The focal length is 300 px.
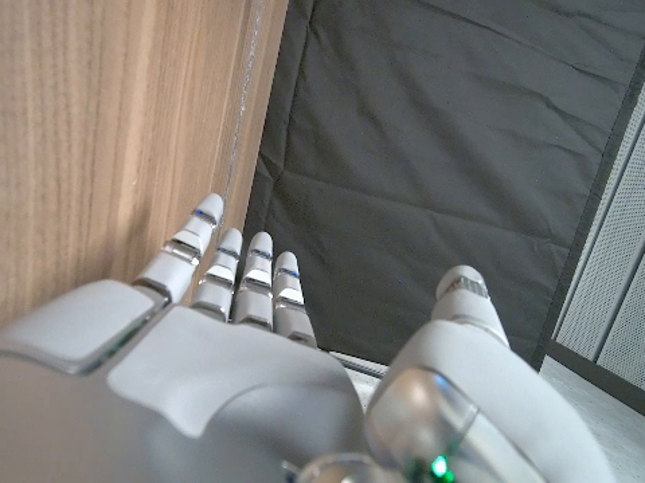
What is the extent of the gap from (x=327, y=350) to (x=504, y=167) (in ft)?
1.93

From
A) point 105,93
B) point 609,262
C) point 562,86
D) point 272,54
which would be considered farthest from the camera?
point 609,262

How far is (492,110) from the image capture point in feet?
2.40

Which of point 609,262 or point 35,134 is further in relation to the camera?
point 609,262

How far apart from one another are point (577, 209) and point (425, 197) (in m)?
0.39

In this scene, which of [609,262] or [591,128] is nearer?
[591,128]

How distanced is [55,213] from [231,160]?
0.31 meters

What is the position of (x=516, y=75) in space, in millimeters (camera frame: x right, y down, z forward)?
(430, -343, 734)

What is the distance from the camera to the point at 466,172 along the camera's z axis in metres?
0.74

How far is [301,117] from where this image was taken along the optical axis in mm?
659

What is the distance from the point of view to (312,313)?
732 mm

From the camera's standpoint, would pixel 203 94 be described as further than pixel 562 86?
No

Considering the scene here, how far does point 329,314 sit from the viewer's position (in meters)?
0.74

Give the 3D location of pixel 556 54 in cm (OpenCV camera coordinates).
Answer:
(52.0, -38.8, 74.5)

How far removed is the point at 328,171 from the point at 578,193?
0.61 m

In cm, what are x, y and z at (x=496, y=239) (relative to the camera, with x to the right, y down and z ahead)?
(41.6, -0.3, 77.5)

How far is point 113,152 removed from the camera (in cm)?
13.6

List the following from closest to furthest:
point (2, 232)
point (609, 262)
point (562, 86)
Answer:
point (2, 232), point (562, 86), point (609, 262)

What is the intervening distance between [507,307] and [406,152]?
451 millimetres

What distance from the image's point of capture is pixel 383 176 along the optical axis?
2.322 ft

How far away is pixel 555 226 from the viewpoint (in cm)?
79.8

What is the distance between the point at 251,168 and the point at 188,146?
361mm

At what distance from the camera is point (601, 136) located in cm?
78.9
